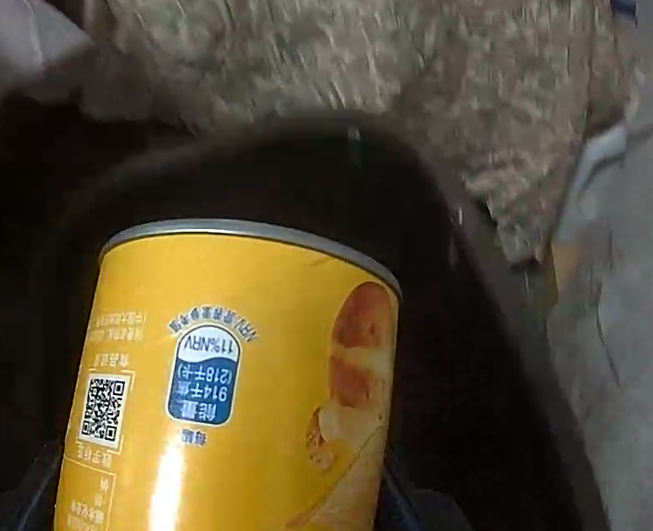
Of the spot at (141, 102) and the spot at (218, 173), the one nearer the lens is the spot at (218, 173).
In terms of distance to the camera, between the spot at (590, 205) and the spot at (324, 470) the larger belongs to the spot at (590, 205).
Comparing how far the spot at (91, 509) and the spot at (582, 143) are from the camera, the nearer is the spot at (91, 509).
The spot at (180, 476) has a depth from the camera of 7.0 cm.
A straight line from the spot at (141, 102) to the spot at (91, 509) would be 57.2 cm long.
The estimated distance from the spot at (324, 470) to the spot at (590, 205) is 65.9 cm.
